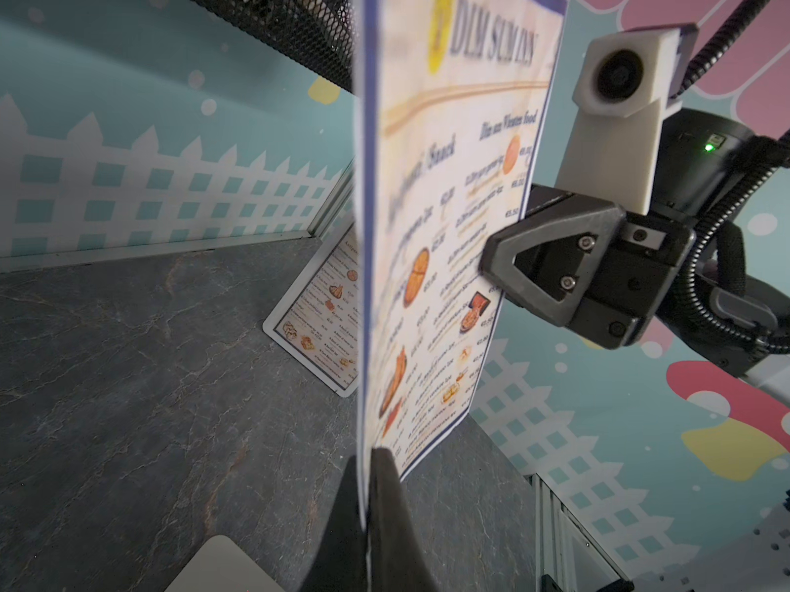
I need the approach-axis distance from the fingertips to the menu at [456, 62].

About 2.5 cm, forward only.

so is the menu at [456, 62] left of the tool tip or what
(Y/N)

N.

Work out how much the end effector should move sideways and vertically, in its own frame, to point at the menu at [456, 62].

Go 2.1 cm right and 9.7 cm up.

